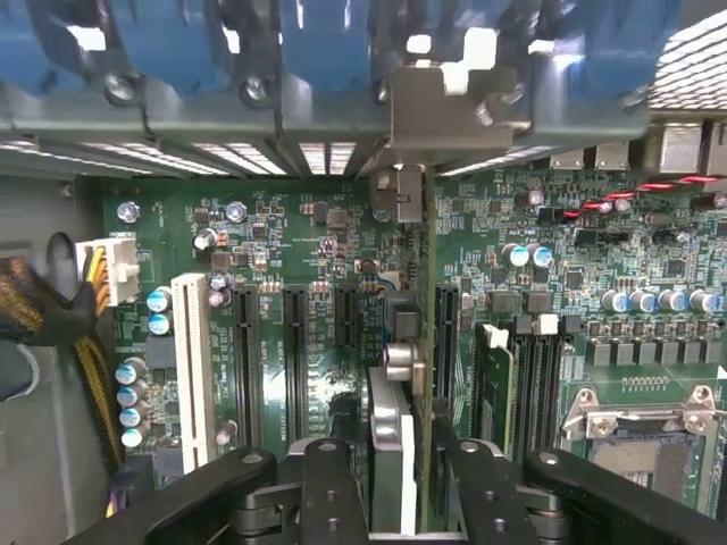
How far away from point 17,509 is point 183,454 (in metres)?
0.053

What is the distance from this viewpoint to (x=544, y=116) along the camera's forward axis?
73 millimetres

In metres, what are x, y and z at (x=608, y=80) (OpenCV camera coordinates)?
(0.036, -0.029, 0.065)

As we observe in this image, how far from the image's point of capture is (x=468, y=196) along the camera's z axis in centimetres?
18.3

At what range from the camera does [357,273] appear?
7.25 inches

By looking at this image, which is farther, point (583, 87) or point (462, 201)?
point (462, 201)

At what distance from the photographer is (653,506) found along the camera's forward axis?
79 mm

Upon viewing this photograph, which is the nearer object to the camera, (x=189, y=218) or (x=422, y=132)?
(x=422, y=132)

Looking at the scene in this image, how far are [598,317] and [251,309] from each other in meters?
0.149

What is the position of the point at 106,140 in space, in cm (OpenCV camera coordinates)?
(-4.5, -2.4, 7.8)

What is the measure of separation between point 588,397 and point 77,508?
215mm

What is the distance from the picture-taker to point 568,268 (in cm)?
19.0

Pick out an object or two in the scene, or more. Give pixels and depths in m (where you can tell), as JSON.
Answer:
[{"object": "motherboard", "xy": [317, 285], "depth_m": 0.183}, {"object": "gpu", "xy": [423, 340]}]

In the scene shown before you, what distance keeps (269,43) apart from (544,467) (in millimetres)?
97

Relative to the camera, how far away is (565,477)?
0.091 m

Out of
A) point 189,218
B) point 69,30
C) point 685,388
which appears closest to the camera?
point 69,30

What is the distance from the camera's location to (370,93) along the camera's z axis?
7.0 cm

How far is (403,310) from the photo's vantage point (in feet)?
0.414
